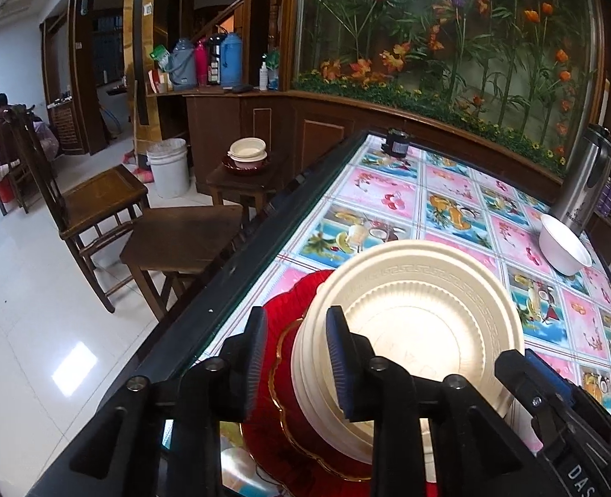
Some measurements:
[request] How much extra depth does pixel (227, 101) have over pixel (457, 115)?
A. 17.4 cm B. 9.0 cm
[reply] A. 17.4 cm
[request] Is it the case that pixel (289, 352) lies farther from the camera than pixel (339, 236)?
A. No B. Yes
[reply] A. No
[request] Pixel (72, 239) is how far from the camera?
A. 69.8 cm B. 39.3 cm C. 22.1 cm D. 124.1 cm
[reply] A. 69.8 cm
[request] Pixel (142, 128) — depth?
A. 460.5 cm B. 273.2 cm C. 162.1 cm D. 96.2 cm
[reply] C. 162.1 cm
